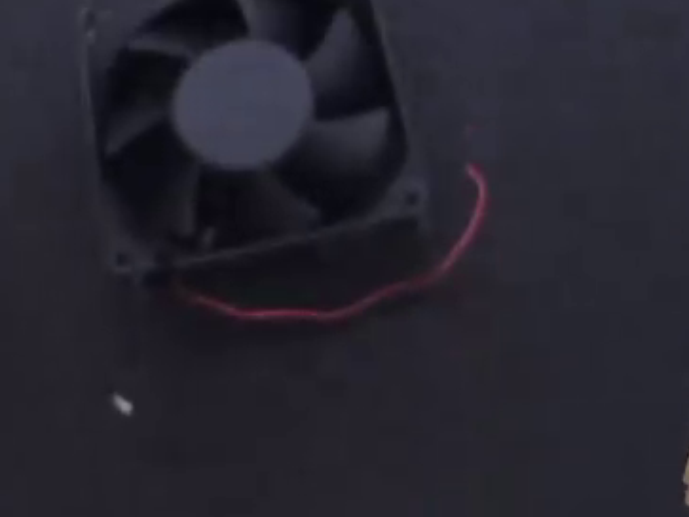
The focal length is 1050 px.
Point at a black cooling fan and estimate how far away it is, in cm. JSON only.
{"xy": [251, 126], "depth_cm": 30.8}
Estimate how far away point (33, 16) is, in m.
0.36
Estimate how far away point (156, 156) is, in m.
0.32
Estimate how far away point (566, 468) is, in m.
0.29
